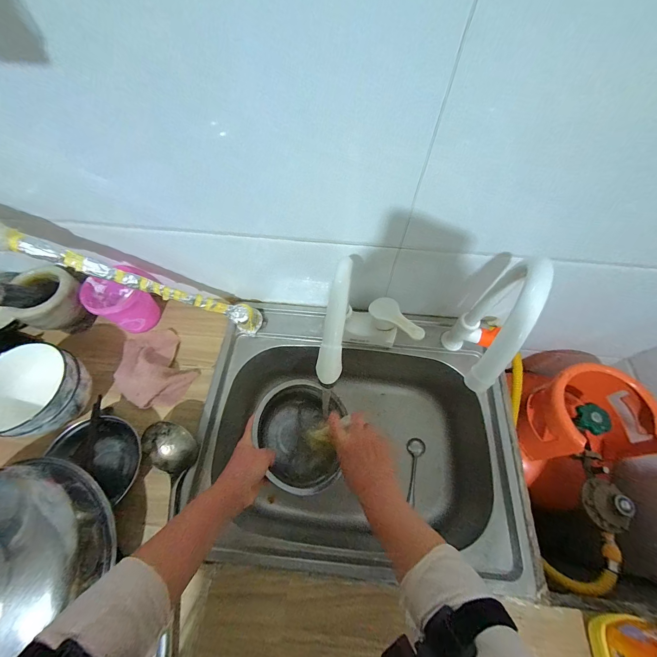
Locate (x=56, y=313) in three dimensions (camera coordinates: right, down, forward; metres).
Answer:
(-0.468, -0.026, 0.518)

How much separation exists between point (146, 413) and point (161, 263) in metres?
0.271

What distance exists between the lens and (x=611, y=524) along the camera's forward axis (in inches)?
19.83

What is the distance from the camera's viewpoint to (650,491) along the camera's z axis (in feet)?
1.994

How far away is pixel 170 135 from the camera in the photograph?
60.2cm

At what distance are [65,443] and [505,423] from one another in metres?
0.698

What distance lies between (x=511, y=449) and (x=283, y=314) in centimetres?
45.8

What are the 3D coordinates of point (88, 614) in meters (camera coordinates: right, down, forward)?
(-0.201, 0.239, 0.251)

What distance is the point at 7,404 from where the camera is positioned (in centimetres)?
46.0

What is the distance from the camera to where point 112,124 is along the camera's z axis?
55.0cm

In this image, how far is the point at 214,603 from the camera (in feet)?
1.316

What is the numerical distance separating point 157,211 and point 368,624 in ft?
2.742

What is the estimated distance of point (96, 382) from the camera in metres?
0.544

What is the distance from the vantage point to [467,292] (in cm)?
52.3

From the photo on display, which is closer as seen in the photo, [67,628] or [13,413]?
[67,628]

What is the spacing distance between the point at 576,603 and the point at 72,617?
1.980 feet

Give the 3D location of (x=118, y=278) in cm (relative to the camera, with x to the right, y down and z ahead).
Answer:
(-31.5, -7.5, 45.1)

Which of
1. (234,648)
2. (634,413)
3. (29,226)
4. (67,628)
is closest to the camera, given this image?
(67,628)

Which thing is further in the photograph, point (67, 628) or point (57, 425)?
point (57, 425)

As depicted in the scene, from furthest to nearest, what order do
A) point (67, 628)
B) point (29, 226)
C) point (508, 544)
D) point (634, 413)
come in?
point (634, 413) → point (29, 226) → point (508, 544) → point (67, 628)

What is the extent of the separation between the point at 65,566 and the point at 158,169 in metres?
0.674

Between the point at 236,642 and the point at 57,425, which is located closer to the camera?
the point at 236,642

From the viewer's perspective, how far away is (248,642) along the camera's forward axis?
384 millimetres
